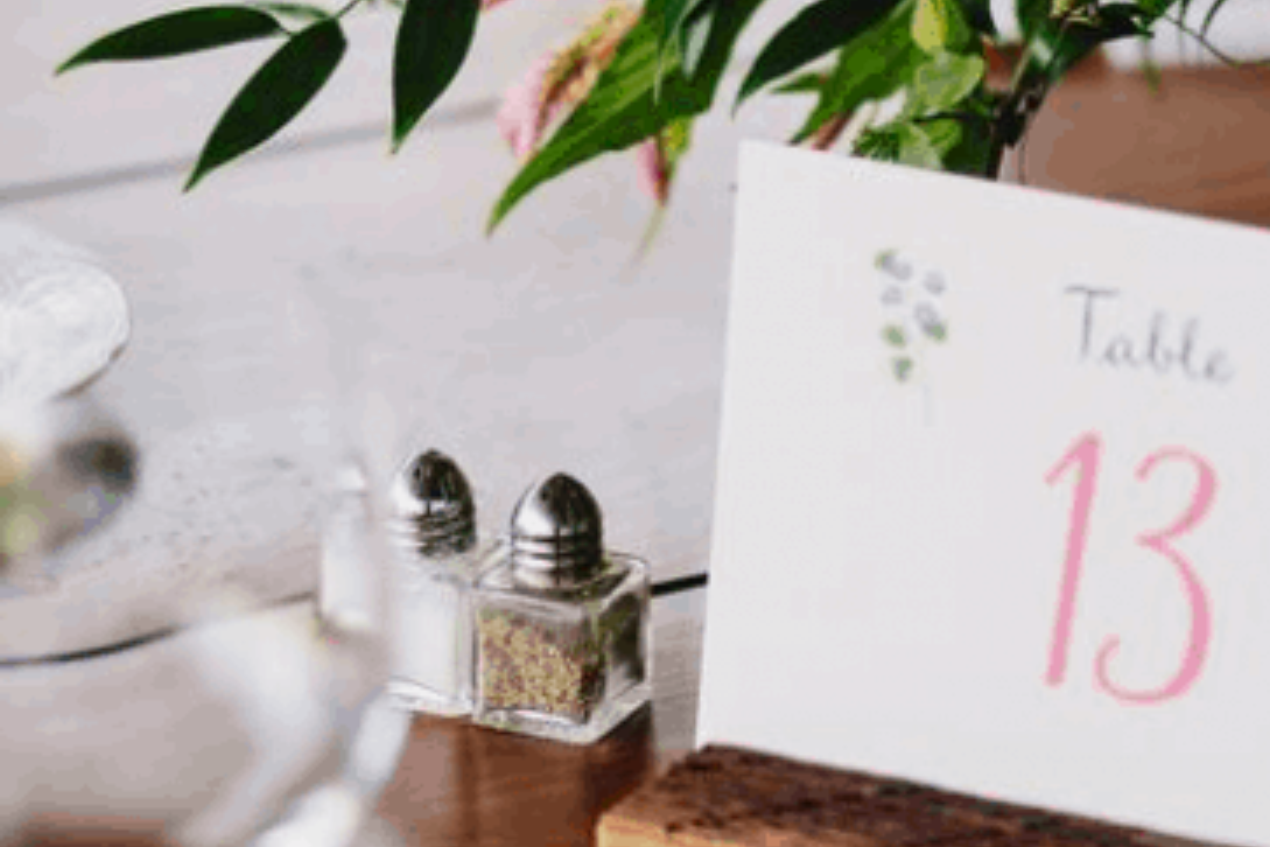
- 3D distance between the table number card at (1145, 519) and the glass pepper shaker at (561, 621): 4.8 inches.
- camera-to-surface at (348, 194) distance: 50.3 inches.
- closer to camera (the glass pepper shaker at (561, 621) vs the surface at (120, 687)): The surface at (120, 687).
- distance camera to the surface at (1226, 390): 38.1 inches.
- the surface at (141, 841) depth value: 33.9 inches.
